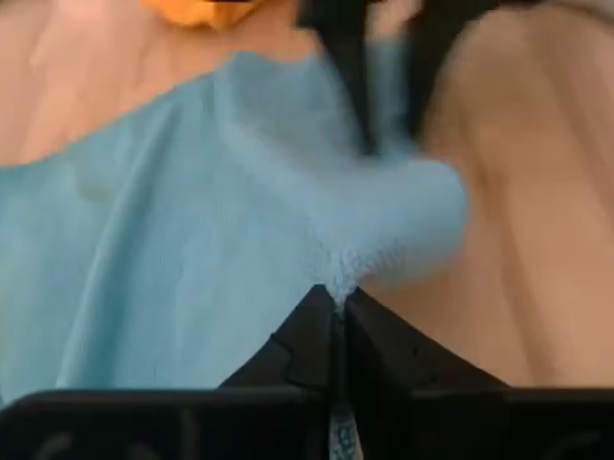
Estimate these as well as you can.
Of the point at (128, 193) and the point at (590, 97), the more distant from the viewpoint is the point at (128, 193).
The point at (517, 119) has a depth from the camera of 21.4cm.
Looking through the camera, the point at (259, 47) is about 29.9cm away.
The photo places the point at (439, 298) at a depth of 18.6cm.
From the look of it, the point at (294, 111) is 24.9cm from the camera.
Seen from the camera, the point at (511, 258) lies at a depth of 18.5cm.
